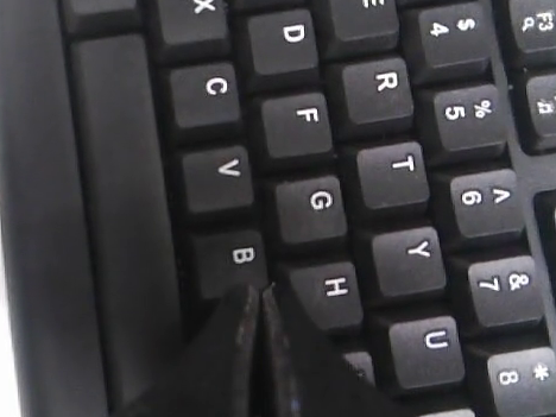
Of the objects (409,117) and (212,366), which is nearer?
(212,366)

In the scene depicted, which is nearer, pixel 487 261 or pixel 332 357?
pixel 332 357

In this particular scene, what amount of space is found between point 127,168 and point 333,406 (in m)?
0.07

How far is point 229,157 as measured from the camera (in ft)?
0.42

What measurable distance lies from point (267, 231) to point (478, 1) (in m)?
0.07

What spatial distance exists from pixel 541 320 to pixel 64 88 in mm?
116

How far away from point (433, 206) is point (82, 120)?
80 millimetres

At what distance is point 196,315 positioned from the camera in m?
0.12

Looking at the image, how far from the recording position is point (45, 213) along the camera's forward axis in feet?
0.42

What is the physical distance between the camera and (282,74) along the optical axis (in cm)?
13.0

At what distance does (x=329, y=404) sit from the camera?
72 millimetres

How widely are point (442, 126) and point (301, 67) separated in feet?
0.11

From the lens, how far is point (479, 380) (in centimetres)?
12.7

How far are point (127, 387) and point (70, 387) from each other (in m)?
0.01

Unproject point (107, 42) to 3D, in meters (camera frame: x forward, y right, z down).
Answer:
(0.128, -0.038, -0.037)

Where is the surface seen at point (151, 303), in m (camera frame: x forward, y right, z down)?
(0.124, -0.027, 0.020)

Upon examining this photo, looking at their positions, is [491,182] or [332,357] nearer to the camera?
[332,357]

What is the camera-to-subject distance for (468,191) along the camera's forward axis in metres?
0.13

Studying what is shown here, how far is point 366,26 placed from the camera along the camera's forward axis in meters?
0.13

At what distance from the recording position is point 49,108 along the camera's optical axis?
0.423 ft

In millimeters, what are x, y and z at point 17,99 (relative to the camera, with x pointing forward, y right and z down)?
(129, -59, -25)
